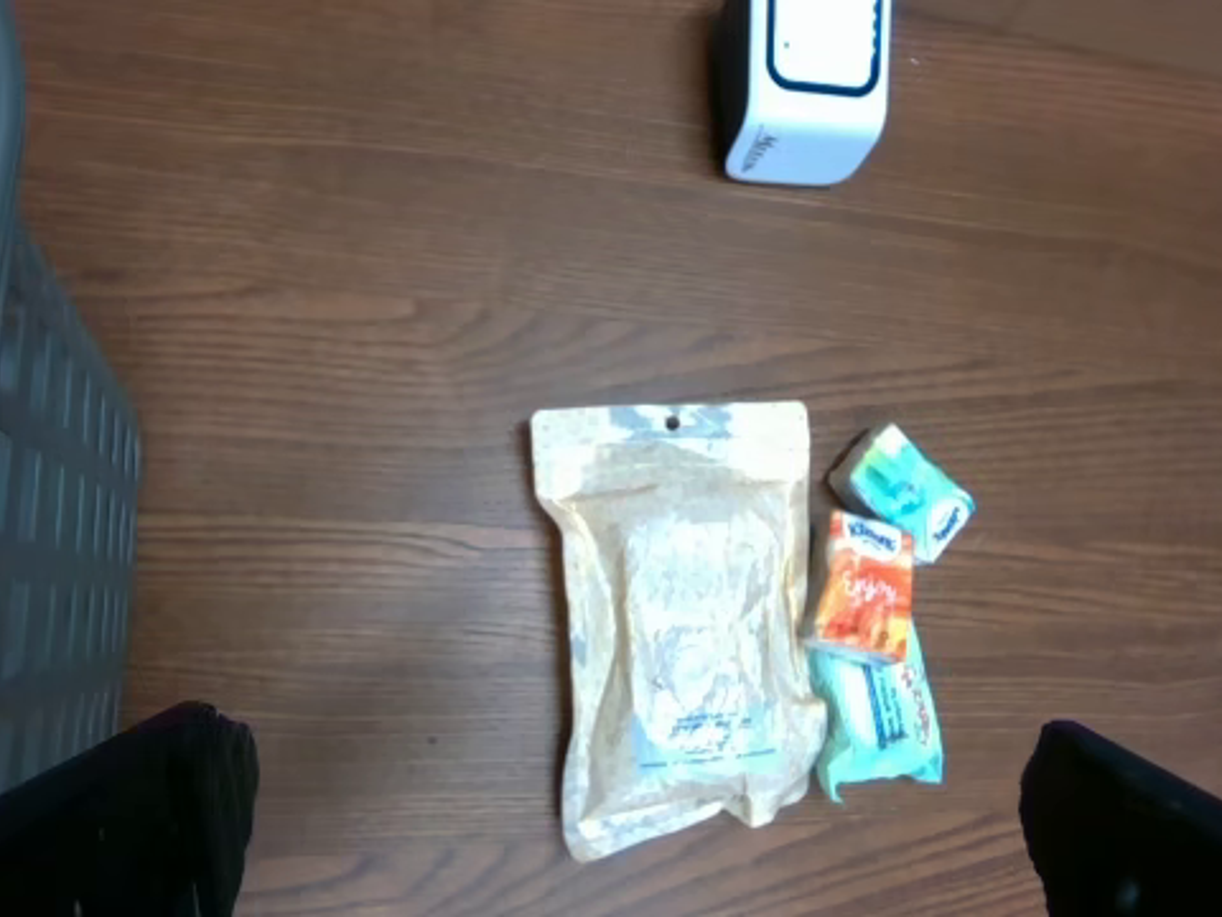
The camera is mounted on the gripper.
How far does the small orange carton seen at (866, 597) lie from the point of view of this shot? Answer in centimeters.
about 44.0 cm
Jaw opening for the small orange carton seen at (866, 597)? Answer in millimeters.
about 48 mm
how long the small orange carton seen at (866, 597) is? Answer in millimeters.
about 73 mm
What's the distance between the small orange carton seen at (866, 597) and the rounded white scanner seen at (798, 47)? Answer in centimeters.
about 30.9 cm
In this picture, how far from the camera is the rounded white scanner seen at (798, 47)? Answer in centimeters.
about 46.6 cm
